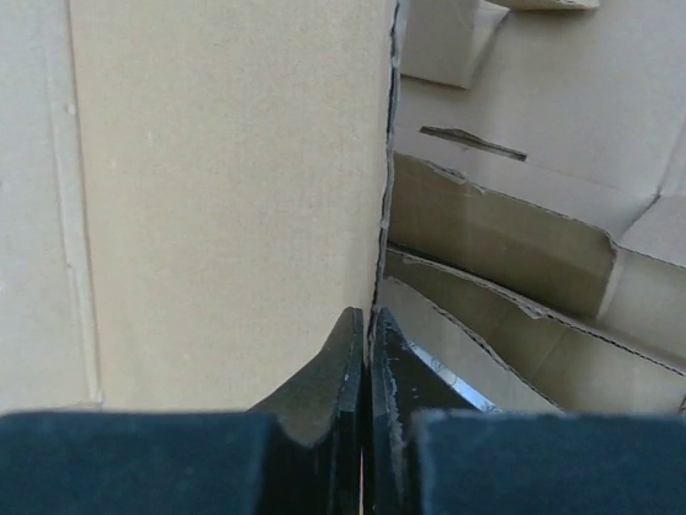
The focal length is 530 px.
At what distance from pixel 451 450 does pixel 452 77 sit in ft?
0.872

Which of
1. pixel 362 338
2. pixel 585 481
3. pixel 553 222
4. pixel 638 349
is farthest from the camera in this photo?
pixel 638 349

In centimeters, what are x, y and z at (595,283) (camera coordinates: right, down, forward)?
(9.7, 1.0, 19.9)

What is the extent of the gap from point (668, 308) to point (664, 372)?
0.026 meters

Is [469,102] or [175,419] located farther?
[469,102]

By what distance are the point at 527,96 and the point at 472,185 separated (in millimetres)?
92

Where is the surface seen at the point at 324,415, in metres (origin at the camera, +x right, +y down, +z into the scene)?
(-0.003, 0.023, 0.077)

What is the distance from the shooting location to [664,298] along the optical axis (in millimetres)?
211

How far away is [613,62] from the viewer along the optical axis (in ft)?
0.824

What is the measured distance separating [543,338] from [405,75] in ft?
0.520

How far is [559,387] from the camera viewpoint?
22.9cm

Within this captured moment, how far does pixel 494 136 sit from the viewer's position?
0.870ft

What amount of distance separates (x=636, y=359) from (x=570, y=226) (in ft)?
0.244

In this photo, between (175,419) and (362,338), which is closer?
(175,419)

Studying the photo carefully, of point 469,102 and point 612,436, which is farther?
point 469,102

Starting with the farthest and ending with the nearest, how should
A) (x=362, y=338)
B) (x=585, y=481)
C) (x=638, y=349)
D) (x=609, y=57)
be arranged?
1. (x=609, y=57)
2. (x=638, y=349)
3. (x=362, y=338)
4. (x=585, y=481)

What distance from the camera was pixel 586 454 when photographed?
3.1 centimetres

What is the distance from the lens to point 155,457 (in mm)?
33

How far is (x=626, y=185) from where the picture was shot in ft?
0.766

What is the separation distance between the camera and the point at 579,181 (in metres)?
0.243

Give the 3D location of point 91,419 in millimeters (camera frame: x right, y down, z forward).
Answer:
(-16, 10, 35)

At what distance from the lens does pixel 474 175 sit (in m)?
0.263

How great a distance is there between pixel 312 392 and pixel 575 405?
17.8cm
